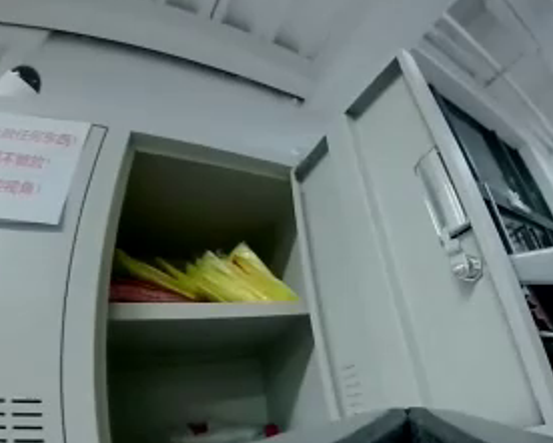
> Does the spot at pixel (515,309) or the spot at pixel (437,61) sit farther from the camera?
spot at pixel (437,61)
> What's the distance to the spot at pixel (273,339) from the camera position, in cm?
58.1
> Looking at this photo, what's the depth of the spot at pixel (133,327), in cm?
38.6
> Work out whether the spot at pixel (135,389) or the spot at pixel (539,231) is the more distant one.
spot at pixel (539,231)
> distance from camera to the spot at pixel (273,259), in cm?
63.8
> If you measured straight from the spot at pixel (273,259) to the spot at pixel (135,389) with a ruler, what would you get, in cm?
38.1
